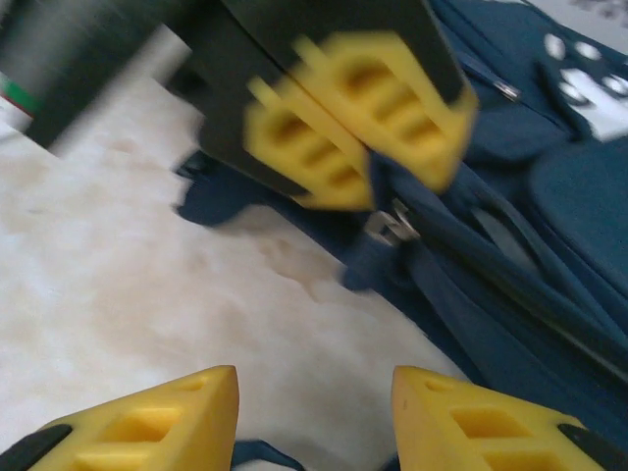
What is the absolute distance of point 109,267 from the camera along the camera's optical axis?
0.677 feet

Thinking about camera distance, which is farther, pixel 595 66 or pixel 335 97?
pixel 595 66

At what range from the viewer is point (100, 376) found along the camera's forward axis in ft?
0.572

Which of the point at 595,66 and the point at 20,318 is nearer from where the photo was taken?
the point at 20,318

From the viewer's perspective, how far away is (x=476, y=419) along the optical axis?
0.072 metres

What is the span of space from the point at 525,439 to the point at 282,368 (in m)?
0.140

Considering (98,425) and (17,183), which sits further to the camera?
(17,183)

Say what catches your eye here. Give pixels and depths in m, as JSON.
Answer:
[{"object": "zipper", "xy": [392, 224], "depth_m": 0.111}]

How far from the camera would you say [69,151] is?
250 mm

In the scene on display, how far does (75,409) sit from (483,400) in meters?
0.170

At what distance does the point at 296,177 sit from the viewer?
0.313ft

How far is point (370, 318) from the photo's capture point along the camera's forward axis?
0.688ft

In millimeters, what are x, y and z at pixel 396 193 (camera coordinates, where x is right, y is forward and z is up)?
(22, 103, 12)

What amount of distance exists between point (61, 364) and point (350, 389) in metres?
0.135

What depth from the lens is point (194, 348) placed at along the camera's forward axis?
188 millimetres

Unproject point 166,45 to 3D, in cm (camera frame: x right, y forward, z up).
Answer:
(-2.5, 6.4, 3.3)

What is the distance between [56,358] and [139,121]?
0.564 ft

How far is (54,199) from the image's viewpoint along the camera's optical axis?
226mm
